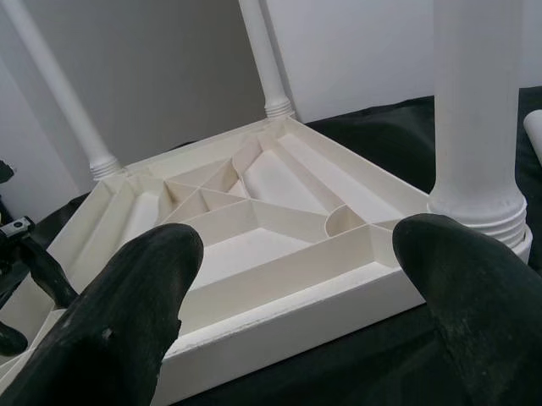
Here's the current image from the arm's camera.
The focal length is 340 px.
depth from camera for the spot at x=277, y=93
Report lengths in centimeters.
It's roughly 62.1 centimeters from the lens.
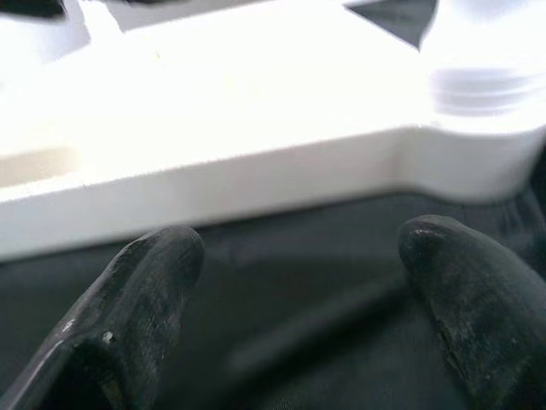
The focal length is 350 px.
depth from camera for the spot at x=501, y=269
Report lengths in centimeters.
It's roughly 6.6 centimeters from the lens.
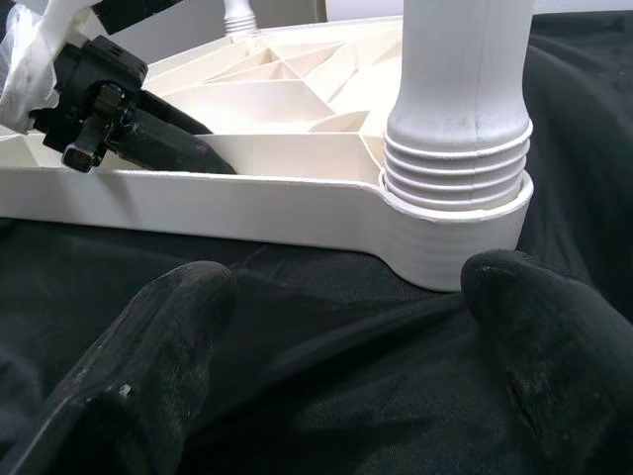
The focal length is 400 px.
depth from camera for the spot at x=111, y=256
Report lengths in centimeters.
It's roughly 19.4 centimeters from the lens.
